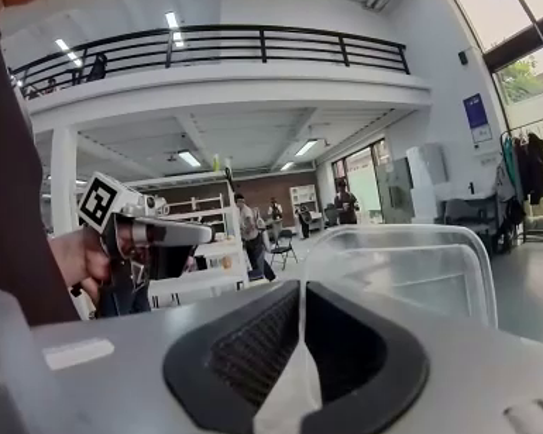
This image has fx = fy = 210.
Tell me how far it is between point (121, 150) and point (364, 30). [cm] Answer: 517 cm or so.
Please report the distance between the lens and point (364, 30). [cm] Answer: Its depth is about 260 cm.
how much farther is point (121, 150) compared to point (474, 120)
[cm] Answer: Estimated 187 cm.
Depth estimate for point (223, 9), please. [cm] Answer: Roughly 236 cm from the viewpoint.
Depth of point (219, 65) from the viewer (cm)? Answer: Its depth is about 205 cm.
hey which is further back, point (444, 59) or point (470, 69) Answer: That would be point (444, 59).
